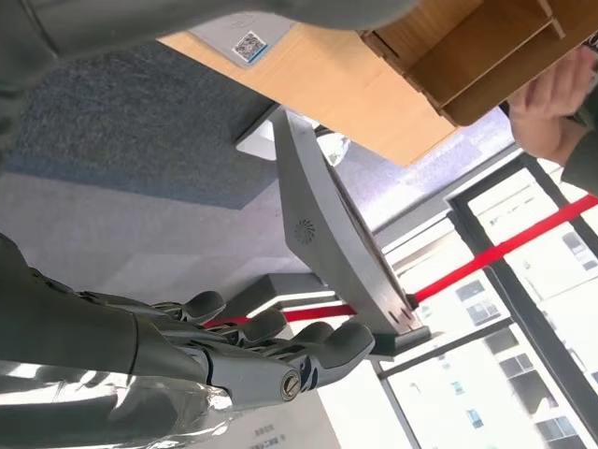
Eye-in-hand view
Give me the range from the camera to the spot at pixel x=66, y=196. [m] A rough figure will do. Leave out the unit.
1.6
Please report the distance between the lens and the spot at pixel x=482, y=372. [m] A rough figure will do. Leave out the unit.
3.3
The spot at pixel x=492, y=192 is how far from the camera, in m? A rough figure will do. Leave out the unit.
3.5
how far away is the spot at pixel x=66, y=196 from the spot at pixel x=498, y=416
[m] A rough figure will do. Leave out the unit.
3.4
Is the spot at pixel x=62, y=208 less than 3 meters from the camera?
Yes.
